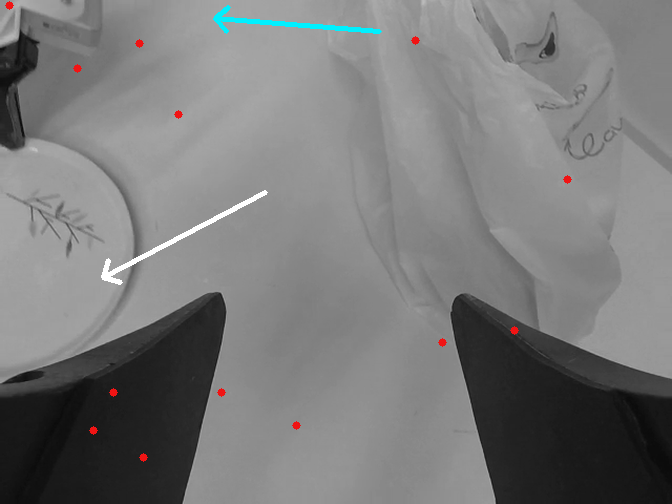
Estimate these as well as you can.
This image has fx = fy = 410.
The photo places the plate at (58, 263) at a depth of 35.4 centimeters.
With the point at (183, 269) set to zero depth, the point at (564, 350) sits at -27.8 centimeters.
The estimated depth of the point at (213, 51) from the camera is 42.6 centimeters.
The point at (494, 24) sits 33.7 centimeters from the camera.
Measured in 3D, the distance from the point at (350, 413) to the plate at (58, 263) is 28.8 centimeters.
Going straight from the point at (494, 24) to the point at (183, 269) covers 34.0 centimeters.
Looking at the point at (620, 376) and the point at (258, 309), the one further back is the point at (258, 309).
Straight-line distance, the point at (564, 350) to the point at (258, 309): 30.8 centimeters.
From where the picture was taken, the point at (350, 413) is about 36.4 centimeters away.
